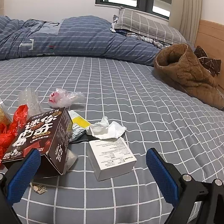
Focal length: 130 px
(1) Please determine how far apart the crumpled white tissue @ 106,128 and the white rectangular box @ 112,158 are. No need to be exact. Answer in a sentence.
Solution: It's about 7 centimeters.
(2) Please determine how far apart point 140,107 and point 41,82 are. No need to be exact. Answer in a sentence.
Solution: It's about 41 centimeters.
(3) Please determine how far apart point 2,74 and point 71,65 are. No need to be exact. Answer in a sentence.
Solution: It's about 42 centimeters.
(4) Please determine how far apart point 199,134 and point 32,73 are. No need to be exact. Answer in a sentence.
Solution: It's about 77 centimeters.
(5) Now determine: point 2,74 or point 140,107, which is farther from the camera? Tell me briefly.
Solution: Farther: point 2,74
